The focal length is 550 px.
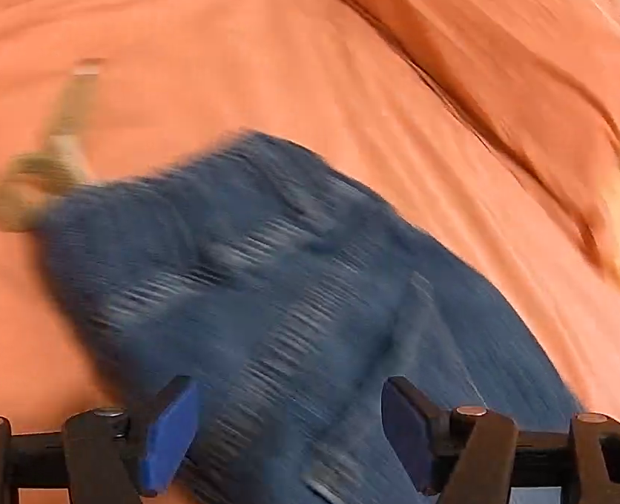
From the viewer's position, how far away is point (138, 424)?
9.8 centimetres

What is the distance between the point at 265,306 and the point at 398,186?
268 millimetres

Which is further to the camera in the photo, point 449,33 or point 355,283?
point 449,33

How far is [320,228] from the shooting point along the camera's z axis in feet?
0.973

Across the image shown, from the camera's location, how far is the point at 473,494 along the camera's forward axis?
7.3 cm

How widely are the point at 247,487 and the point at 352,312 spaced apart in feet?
0.353

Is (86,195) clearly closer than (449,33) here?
Yes

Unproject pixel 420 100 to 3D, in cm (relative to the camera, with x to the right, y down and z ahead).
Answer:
(13.6, -18.5, 64.8)

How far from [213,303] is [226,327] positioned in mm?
12

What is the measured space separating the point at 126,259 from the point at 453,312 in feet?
0.656

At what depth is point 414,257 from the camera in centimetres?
33.2

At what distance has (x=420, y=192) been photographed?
1.639 feet

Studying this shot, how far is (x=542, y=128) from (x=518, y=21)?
0.151m

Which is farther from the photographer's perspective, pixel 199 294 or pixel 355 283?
pixel 355 283

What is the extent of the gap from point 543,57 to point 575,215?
0.225 meters

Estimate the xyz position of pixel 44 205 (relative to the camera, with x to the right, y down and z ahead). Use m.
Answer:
(-0.113, -0.020, 0.215)

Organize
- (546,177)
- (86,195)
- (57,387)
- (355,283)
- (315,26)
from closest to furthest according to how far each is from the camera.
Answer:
1. (57,387)
2. (86,195)
3. (355,283)
4. (315,26)
5. (546,177)

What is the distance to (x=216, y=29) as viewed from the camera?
0.459m

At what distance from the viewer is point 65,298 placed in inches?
8.28

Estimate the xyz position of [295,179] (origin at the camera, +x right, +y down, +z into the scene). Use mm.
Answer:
(-8, -41, 307)

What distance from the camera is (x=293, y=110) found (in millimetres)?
452

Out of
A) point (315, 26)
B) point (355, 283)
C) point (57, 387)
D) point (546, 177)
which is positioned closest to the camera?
point (57, 387)

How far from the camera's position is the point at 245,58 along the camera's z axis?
45.7cm
